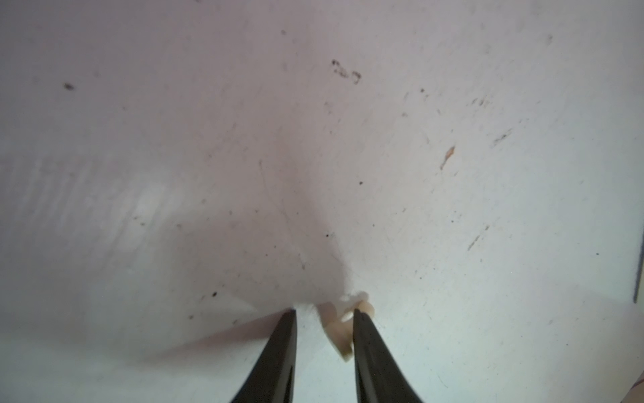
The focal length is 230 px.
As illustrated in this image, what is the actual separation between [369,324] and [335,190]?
4.9cm

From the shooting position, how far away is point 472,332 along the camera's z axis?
0.506ft

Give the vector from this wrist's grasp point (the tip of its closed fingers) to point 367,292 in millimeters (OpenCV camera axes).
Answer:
(21, -8, 13)

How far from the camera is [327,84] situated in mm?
74

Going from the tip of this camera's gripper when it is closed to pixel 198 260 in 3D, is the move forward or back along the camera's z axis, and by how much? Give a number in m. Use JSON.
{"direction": "back", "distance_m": 0.020}

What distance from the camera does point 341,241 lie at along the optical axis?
0.094m

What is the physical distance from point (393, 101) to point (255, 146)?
0.053 metres

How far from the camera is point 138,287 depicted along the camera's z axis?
7.1 cm

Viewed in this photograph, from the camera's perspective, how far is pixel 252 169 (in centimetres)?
7.3

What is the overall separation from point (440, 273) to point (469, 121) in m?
0.074

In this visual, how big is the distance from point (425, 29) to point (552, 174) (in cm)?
12.3

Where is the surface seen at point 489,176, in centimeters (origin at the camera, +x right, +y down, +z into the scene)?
(8.5, -1.1, 11.5)

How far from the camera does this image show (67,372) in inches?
2.80

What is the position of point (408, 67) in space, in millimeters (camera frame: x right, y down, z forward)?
(31, -45, 82)

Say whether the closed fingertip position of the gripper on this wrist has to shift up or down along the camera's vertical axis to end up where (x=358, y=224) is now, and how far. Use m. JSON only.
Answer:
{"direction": "up", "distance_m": 0.040}

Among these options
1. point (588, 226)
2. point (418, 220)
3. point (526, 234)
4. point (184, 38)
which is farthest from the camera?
point (588, 226)

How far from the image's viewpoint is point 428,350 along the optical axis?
141mm

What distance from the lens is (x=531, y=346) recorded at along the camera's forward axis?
0.200 metres

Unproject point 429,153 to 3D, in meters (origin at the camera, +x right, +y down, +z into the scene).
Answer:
(0.046, -0.018, 0.097)

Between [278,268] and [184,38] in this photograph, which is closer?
[184,38]

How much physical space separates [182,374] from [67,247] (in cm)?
5.8

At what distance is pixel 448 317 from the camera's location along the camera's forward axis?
0.139 metres

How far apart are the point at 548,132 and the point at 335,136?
12.6cm

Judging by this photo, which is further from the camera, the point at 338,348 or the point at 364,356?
the point at 338,348

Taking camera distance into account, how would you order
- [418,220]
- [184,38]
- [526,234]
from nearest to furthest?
[184,38], [418,220], [526,234]

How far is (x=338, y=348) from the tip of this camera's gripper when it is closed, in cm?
1.3

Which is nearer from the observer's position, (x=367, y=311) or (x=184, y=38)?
(x=184, y=38)
